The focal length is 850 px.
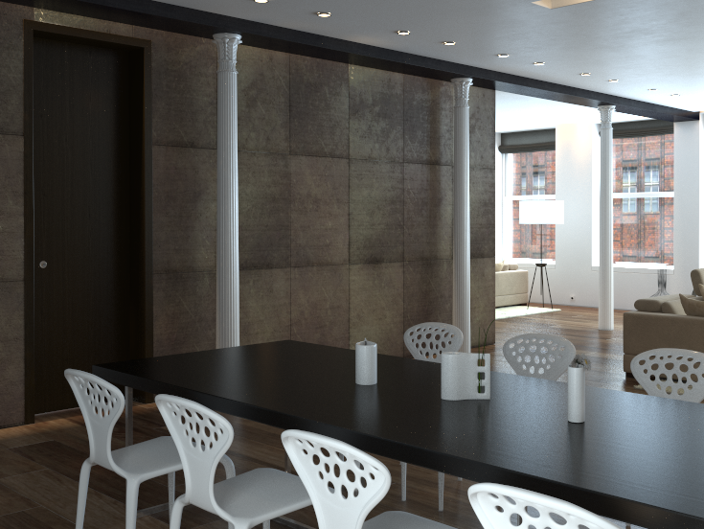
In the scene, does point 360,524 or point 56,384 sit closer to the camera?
point 360,524

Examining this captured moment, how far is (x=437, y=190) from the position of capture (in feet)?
29.3

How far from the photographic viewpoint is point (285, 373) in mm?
3853

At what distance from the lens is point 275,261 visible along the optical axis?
24.6 feet

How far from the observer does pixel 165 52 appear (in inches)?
262

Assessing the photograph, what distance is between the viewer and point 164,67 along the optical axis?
6655 millimetres

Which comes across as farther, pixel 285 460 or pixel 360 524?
pixel 285 460

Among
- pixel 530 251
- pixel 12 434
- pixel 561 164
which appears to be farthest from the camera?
pixel 530 251

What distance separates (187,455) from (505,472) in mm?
1172

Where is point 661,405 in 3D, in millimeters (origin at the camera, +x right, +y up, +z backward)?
(1144, -522, -3123)

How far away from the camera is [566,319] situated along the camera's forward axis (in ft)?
39.6

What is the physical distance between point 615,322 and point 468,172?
4.16 m

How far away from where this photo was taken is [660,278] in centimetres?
1282

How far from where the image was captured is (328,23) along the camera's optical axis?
22.1ft

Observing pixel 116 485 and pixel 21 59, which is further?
pixel 21 59

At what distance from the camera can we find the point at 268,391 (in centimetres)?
345

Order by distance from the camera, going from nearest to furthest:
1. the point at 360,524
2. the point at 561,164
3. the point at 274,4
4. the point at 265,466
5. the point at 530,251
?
the point at 360,524
the point at 265,466
the point at 274,4
the point at 561,164
the point at 530,251

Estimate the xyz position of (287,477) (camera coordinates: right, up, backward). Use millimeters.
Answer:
(-239, -797, -3230)

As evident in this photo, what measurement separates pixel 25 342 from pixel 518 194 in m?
10.7

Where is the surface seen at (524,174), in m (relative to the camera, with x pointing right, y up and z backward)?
(3.08, 1.60, -15.00)

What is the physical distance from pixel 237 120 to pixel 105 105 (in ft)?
3.30

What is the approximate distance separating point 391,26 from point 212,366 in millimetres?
3818

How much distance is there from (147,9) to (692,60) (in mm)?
5295
